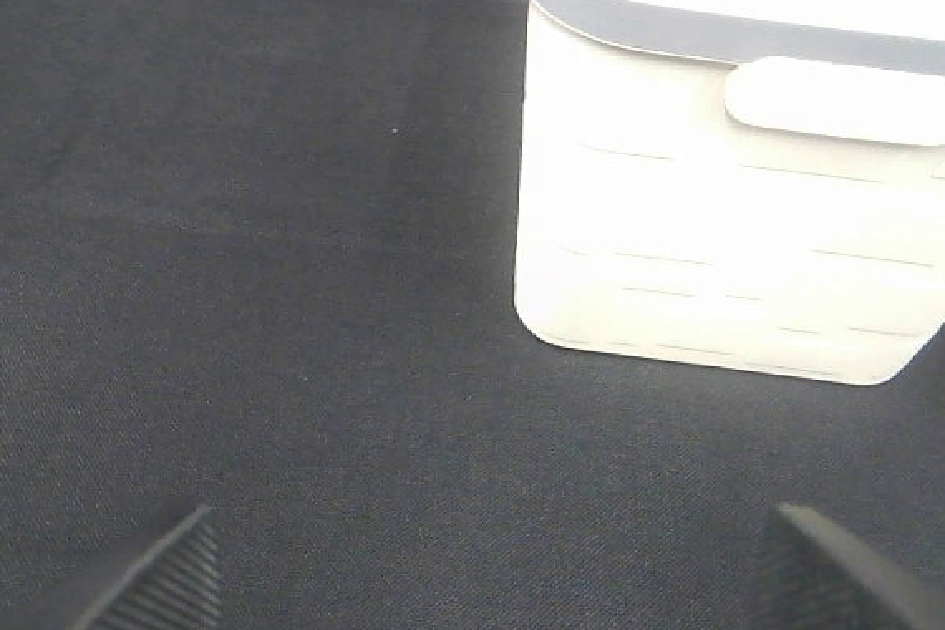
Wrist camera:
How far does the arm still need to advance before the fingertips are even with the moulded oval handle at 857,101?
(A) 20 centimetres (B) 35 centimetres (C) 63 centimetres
A
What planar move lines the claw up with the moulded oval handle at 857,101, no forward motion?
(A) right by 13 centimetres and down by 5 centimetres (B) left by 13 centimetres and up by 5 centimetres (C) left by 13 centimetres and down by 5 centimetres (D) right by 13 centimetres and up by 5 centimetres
D
